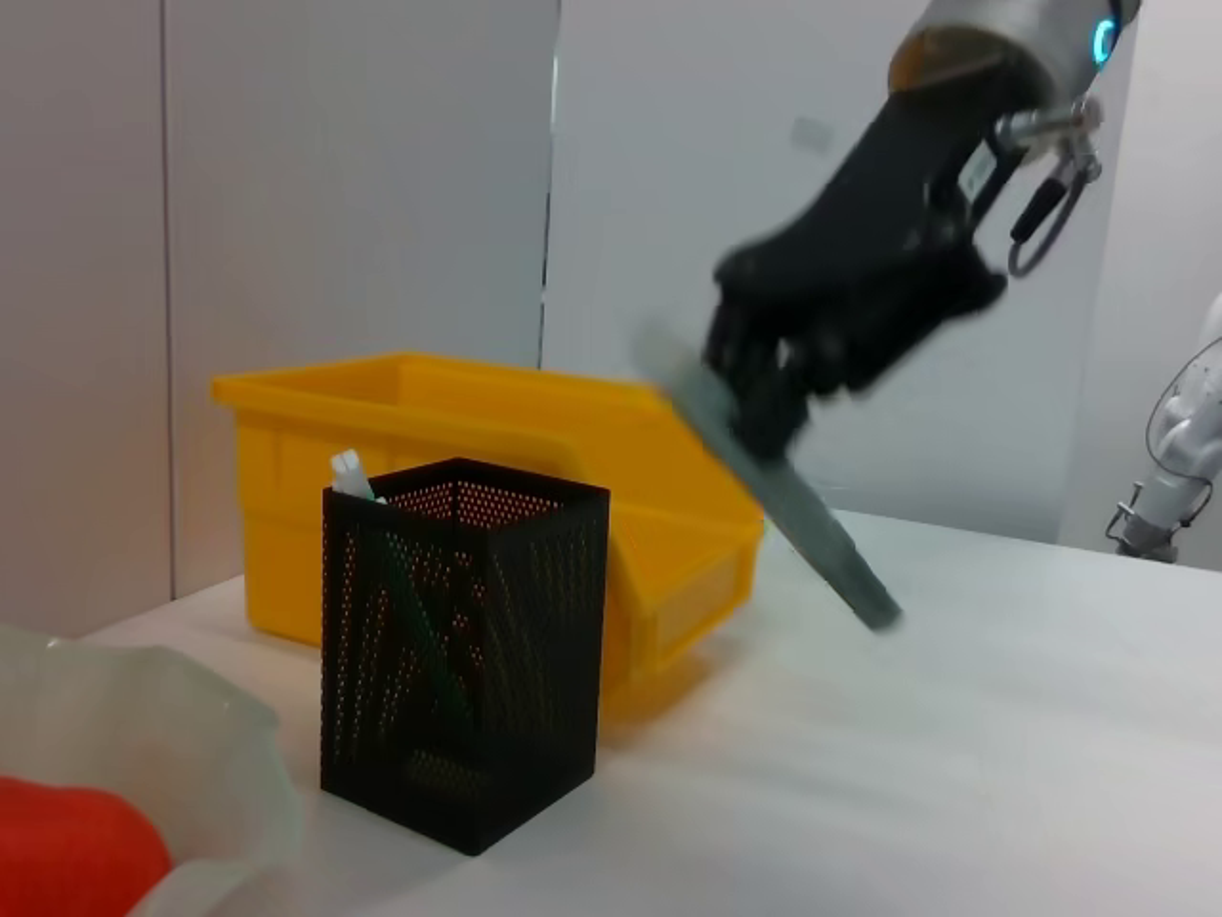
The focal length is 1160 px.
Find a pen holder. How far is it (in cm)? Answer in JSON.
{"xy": [463, 656], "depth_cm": 36.4}
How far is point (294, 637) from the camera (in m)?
0.53
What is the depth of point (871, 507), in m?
0.85
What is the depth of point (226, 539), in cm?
60.5
